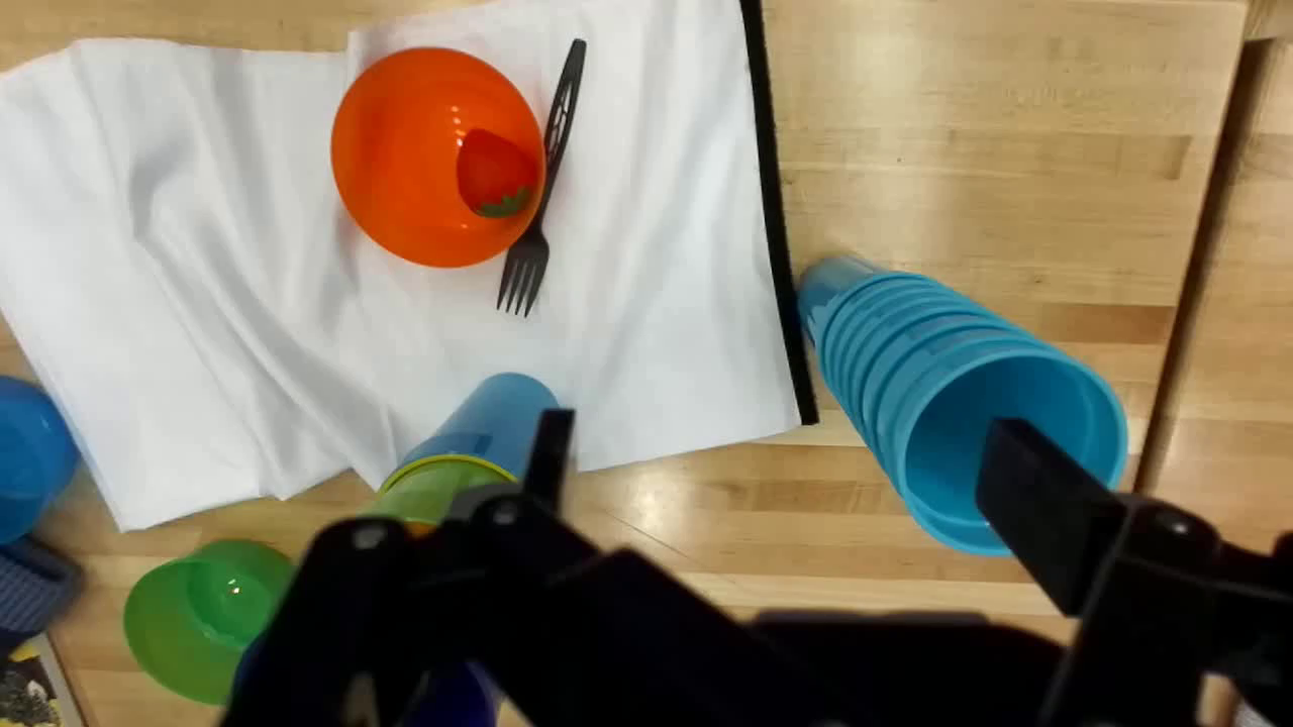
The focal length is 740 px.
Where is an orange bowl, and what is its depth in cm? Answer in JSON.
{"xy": [404, 151], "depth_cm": 44.0}
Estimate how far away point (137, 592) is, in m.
0.500
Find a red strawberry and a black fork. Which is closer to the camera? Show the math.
Red strawberry: pixel (490, 167), depth ≈ 41.4 cm
Black fork: pixel (527, 256), depth ≈ 46.5 cm
Depths: 41.4 < 46.5
Answer: red strawberry
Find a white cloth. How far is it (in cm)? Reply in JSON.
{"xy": [667, 203], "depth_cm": 45.4}
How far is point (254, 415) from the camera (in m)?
0.482
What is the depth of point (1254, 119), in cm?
43.8
